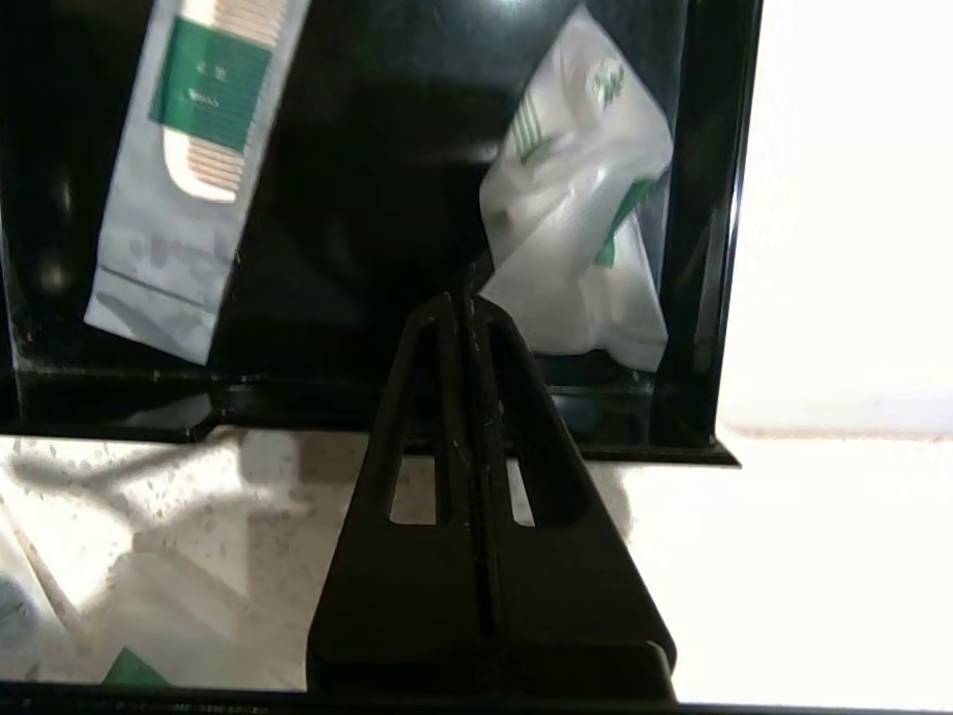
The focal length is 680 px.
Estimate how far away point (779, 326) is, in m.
0.20
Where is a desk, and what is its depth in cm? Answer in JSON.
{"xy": [173, 507], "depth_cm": 22.3}
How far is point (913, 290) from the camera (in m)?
0.19
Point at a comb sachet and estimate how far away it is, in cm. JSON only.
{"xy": [200, 168], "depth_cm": 18.8}
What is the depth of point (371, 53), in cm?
18.1
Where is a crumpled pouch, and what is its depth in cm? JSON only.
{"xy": [579, 240], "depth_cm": 16.1}
